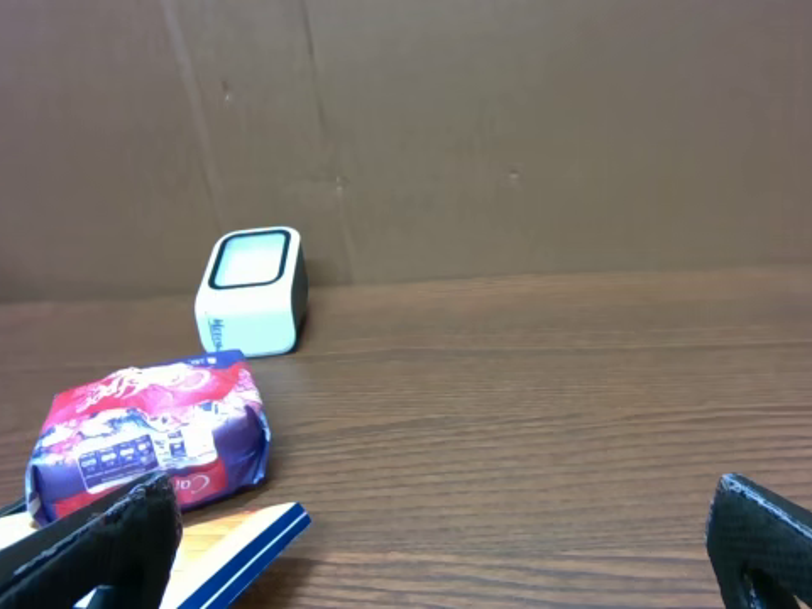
Straight-line distance, gripper fingertips to the snack bag at (168, 416)? No need to be exact.
Answer:
281 mm
